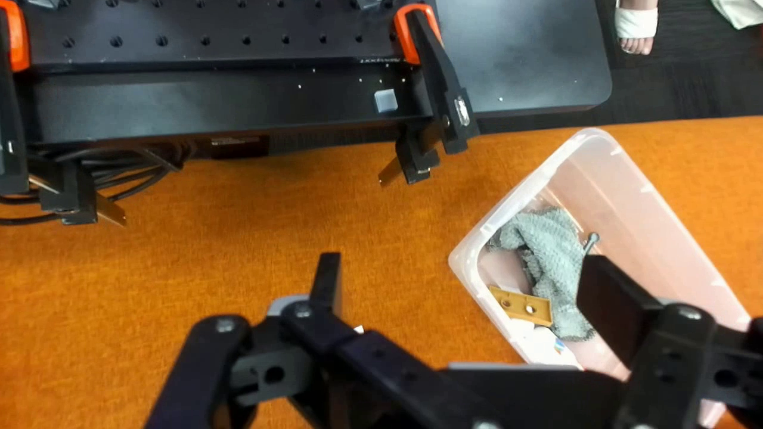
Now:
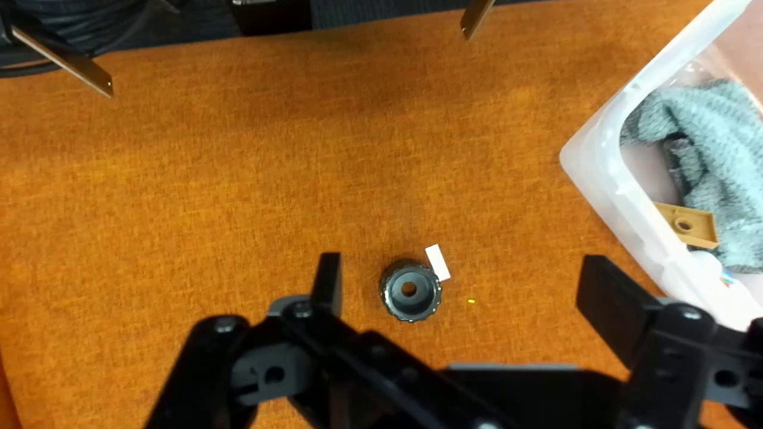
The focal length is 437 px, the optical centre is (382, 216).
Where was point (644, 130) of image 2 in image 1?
[503, 242]
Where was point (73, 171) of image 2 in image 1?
[69, 272]
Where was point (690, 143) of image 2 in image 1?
[531, 253]
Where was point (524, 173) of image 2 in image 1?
[424, 270]
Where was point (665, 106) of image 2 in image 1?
[515, 228]
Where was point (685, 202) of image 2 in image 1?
[533, 292]
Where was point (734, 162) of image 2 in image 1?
[558, 268]
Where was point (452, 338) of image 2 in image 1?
hidden
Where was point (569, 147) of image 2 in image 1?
[455, 252]
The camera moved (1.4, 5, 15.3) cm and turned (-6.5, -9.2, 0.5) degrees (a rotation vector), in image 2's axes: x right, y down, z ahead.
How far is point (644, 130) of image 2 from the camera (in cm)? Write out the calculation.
In image 1: (503, 242)
Lens distortion: small
Corrected for the turn = (503, 242) rotated by (6.5, 9.2, -0.5) degrees = (583, 191)
Shift in x = 583 - 644 = -61 px
Pixels from centre = 583 - 382 = 201 px
Depth = (focal length * move right - pixels from centre * move ahead) / shift = (437 * 1.4 - 201 * 15.3) / (-61) = (611.8 - 3075.3) / (-61) = -2463.5 / (-61) = 40.4 cm
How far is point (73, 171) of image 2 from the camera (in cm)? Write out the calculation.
In image 1: (69, 272)
Lens distortion: small
Corrected for the turn = (69, 272) rotated by (6.5, 9.2, -0.5) degrees = (167, 221)
Shift in x = 167 - 73 = 94 px
Pixels from centre = 167 - 382 = -215 px
Depth = (focal length * move right - pixels from centre * move ahead) / shift = (437 * 1.4 - (-215) * 15.3) / 94 = (611.8 - (-3289.5)) / 94 = 3901.3 / 94 = 41.5 cm
